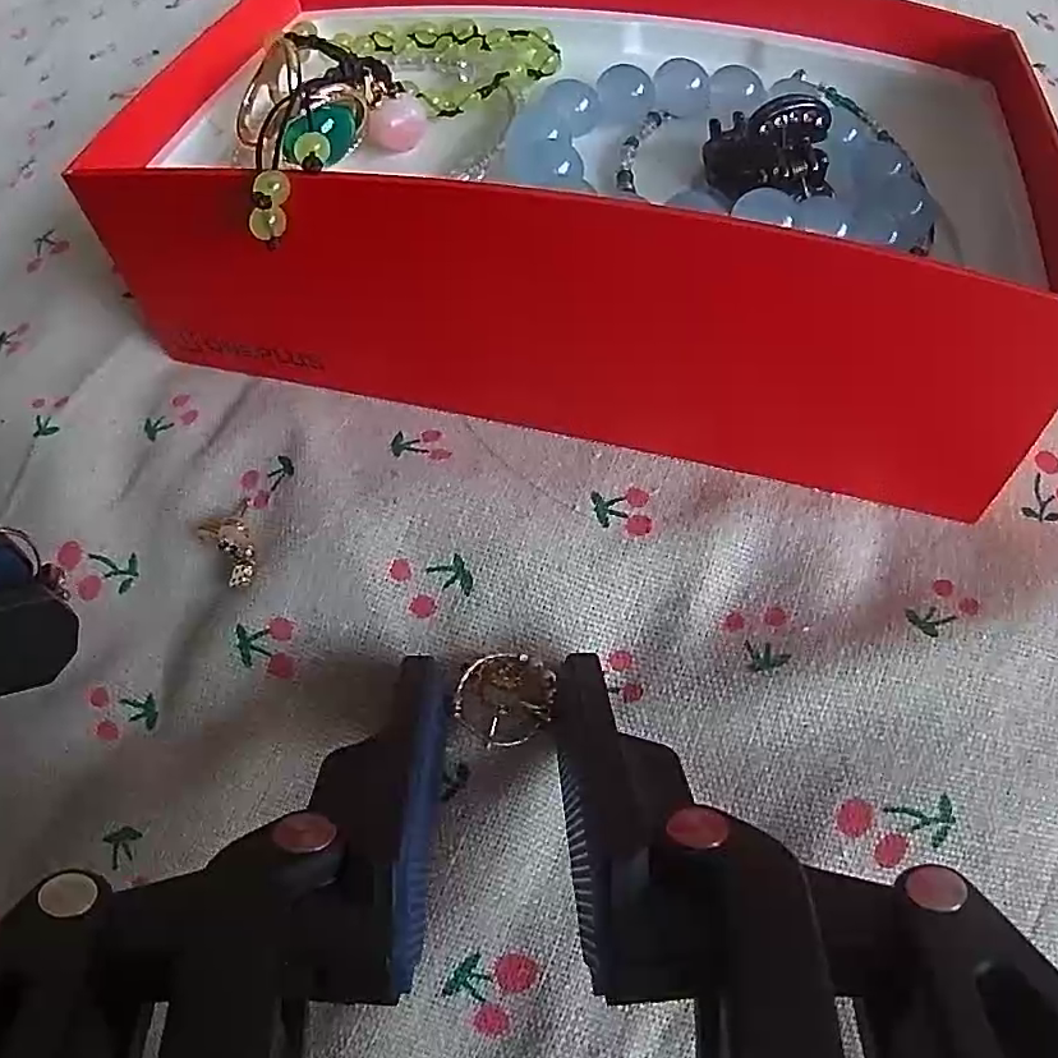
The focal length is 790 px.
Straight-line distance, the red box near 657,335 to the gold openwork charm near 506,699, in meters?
Approximately 0.062 meters
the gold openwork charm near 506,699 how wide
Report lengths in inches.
Approximately 0.6 inches
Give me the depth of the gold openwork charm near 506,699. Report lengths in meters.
Approximately 0.123 meters
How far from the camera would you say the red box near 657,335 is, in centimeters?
Approximately 11.8 centimeters
